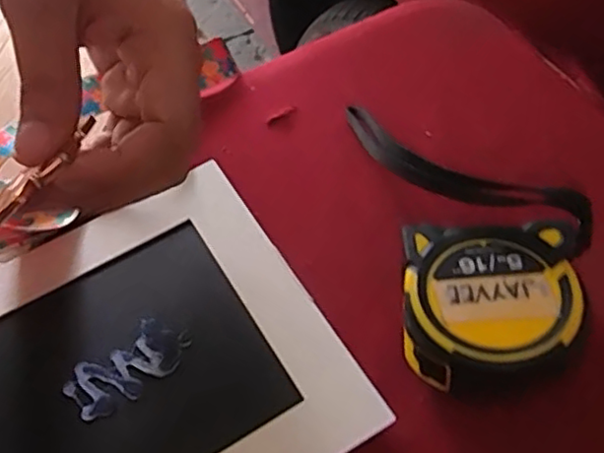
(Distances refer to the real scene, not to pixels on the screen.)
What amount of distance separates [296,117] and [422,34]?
9.7 cm

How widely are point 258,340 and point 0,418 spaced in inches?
4.20

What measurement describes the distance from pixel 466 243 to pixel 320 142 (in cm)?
11.1

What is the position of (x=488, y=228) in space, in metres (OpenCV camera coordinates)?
(0.074, 0.001, 0.254)

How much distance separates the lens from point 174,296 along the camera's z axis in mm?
277

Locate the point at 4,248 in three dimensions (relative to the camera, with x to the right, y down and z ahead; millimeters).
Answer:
(-140, 10, 299)

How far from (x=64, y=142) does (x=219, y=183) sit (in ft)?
0.31

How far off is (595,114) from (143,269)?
23.3cm

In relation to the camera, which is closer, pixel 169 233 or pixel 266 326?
pixel 266 326

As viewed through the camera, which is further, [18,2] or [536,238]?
[536,238]

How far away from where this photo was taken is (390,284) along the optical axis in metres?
0.28

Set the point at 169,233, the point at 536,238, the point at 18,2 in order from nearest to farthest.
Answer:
the point at 18,2 → the point at 536,238 → the point at 169,233

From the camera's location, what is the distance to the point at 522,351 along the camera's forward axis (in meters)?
0.22

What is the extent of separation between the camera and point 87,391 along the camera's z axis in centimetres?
25.4

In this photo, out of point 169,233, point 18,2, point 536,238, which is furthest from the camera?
point 169,233

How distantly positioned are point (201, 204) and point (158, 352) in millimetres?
75

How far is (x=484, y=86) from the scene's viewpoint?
0.34 metres

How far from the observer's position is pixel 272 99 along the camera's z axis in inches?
13.77

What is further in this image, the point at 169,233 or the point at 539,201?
the point at 169,233

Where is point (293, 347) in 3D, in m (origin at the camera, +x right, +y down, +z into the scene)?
(-0.004, 0.049, 0.256)

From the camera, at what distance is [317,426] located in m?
0.24

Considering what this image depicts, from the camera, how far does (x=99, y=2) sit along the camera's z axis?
22.5 centimetres

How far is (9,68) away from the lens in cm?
38.5
